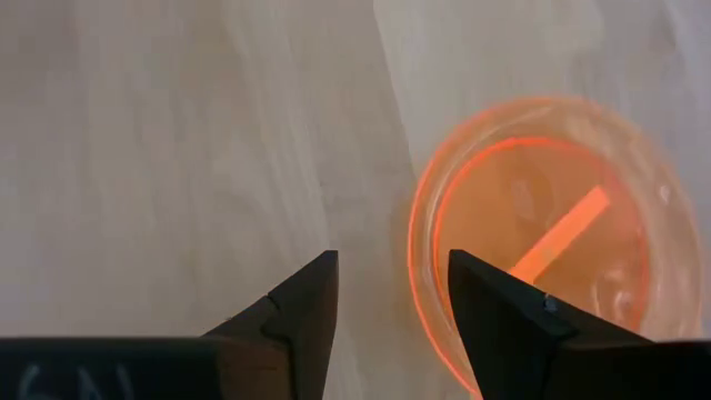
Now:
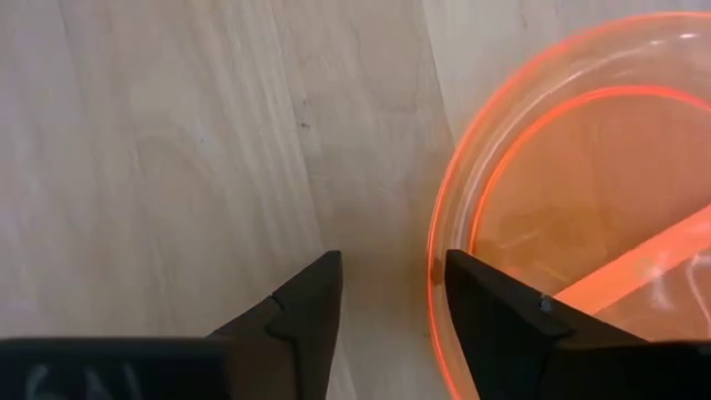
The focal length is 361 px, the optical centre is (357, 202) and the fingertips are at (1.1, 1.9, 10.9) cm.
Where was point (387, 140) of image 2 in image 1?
[374, 186]
